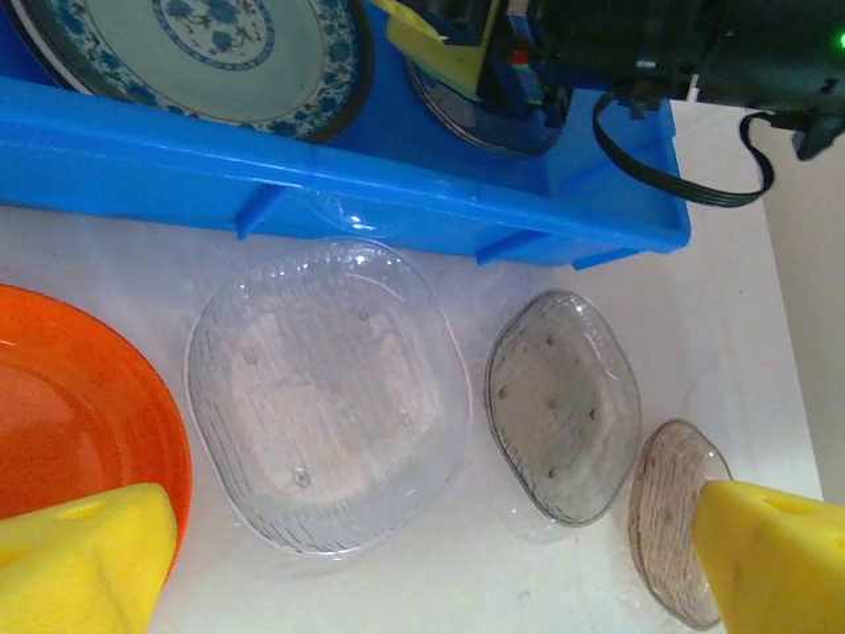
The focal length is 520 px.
offset fingertips→the teal patterned plate @ (x=277, y=66), gripper frame, all three axes
Report lengths in inches. Roughly is fine. -> left by 3, then up by 3, then forward by 8
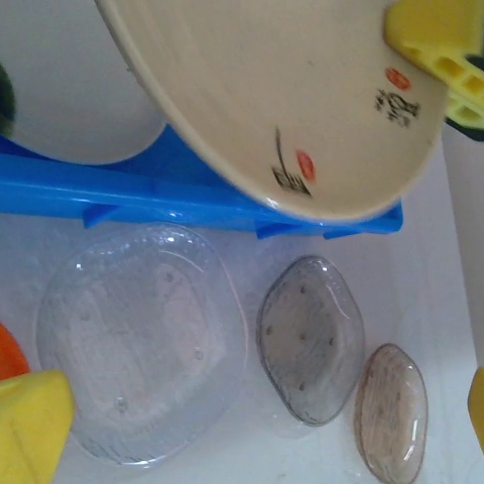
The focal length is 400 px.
offset fingertips→the cream plate @ (x=289, y=95), gripper frame, all three axes
Report lengths in inches. Roughly is fine. -> right by 0, then up by 2, then forward by 3
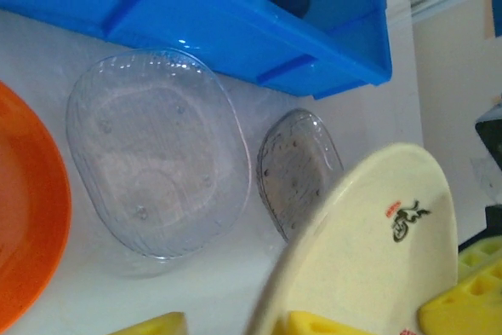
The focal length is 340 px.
offset fingertips→the orange plate @ (x=13, y=183), gripper frame, all three axes
Report lengths in inches. Roughly is fine. -> left by 5, then up by 0, then forward by 4
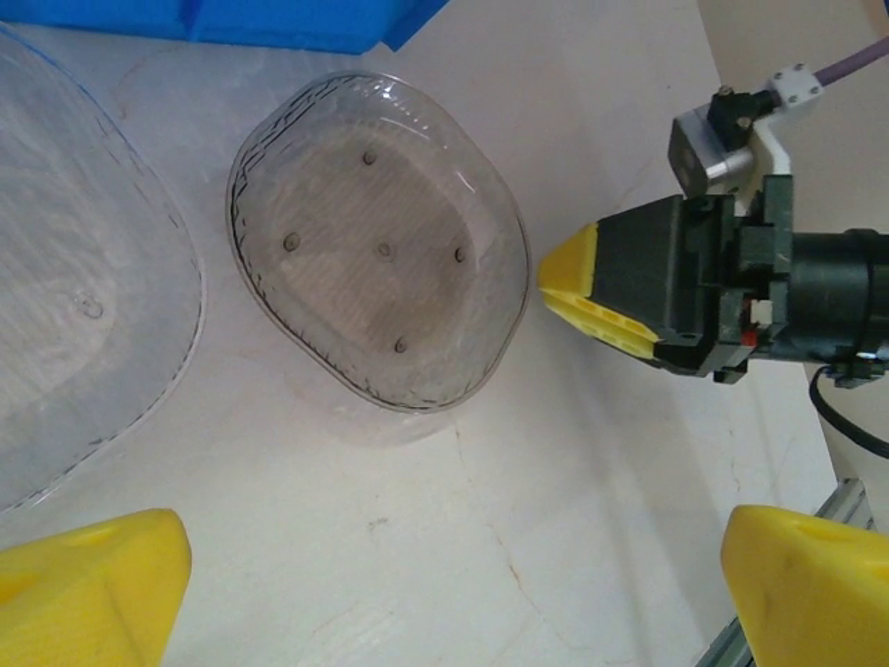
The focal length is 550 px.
offset fingertips→the blue plastic bin @ (x=347, y=27), gripper frame, all three axes
Report lengths in inches. Roughly is fine. -> left by 2, then up by 4, then forward by 8
